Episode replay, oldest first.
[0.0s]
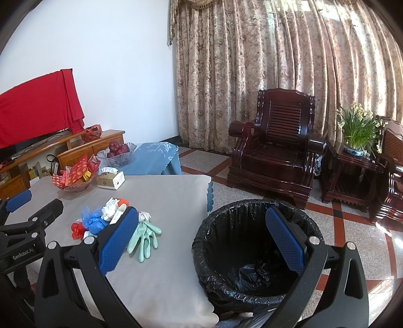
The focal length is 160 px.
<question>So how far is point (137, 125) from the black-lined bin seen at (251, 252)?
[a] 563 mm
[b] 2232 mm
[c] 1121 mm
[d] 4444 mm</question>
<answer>b</answer>
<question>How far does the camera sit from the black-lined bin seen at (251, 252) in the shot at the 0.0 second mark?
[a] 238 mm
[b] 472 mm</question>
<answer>b</answer>
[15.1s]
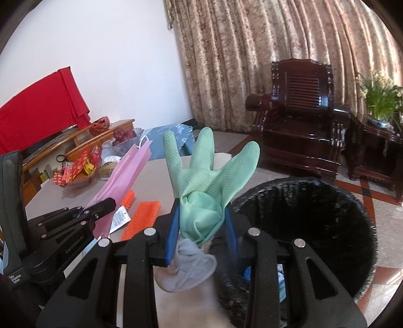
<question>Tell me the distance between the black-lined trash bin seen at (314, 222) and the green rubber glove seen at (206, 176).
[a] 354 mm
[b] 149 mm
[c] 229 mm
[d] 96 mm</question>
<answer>a</answer>
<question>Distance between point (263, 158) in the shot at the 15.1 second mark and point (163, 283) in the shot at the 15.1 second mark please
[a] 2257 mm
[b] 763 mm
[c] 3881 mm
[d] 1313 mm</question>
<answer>d</answer>
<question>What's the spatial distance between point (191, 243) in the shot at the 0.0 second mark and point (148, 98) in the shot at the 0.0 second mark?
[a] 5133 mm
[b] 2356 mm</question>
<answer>b</answer>
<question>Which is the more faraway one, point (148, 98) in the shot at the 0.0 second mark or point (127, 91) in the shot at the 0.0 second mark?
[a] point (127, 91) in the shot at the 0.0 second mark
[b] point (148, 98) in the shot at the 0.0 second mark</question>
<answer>b</answer>
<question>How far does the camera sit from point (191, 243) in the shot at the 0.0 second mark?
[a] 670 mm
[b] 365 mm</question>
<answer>b</answer>
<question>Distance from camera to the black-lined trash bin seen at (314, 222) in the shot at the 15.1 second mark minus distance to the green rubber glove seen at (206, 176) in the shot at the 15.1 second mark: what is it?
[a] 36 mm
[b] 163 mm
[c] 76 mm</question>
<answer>b</answer>
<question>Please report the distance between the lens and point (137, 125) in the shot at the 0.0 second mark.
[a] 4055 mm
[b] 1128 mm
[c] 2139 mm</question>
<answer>c</answer>
